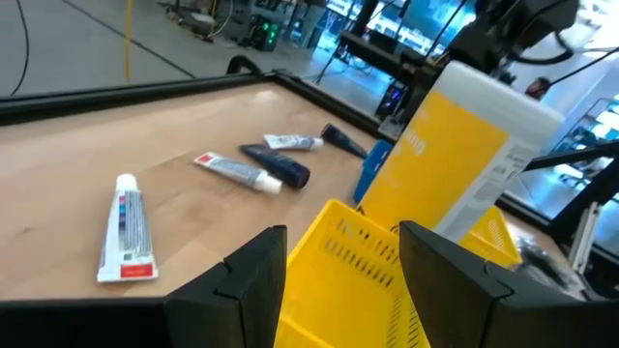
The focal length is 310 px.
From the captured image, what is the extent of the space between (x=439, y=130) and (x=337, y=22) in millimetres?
5048

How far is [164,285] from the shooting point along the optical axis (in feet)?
0.74

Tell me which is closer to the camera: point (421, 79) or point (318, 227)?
point (318, 227)

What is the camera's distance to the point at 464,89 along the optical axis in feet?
0.81

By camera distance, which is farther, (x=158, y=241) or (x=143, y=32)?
(x=143, y=32)

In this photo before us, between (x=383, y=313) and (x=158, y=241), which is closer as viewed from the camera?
(x=158, y=241)

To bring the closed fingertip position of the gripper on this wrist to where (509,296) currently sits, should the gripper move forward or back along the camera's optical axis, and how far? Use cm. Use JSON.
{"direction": "back", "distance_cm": 5.1}

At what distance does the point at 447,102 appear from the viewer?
0.26m

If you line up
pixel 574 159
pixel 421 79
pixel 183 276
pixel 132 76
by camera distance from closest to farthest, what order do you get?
pixel 183 276 → pixel 421 79 → pixel 574 159 → pixel 132 76

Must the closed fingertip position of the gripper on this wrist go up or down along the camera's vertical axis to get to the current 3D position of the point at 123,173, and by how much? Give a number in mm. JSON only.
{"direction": "up", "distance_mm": 23}

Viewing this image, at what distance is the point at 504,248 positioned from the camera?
40.7cm

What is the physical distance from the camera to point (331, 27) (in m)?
4.79

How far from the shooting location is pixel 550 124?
0.796 feet

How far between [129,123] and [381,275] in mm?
335

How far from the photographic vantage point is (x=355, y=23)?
1237 mm

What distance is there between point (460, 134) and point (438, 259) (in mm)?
204

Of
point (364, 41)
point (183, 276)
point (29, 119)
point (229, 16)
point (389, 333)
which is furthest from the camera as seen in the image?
point (229, 16)

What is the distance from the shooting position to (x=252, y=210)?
1.099ft

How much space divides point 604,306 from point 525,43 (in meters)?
0.47

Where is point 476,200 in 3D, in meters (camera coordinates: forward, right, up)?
(0.273, 0.144, -0.020)

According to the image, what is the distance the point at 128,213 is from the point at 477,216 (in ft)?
0.99

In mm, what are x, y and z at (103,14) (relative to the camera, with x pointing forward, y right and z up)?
(3234, -2172, 1700)

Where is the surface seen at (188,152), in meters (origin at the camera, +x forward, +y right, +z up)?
(0.373, -0.148, 0.030)

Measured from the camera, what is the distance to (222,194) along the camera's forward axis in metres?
0.34

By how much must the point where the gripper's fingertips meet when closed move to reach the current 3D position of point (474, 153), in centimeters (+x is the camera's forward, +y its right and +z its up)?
(14.3, 12.1, 3.9)

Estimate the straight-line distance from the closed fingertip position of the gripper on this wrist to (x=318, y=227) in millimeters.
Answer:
168

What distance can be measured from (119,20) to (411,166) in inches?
159.21
